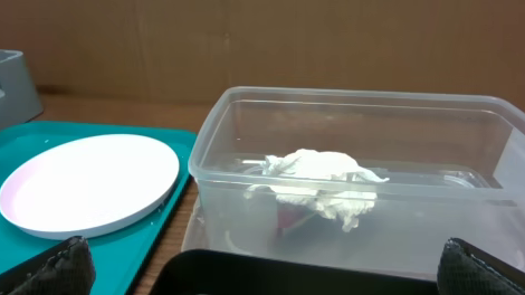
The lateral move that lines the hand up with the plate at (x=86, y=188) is 203 mm left.
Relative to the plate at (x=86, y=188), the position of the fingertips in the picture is lower.
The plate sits 409 mm from the camera.
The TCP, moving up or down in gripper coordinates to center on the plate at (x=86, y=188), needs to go 165 mm down.
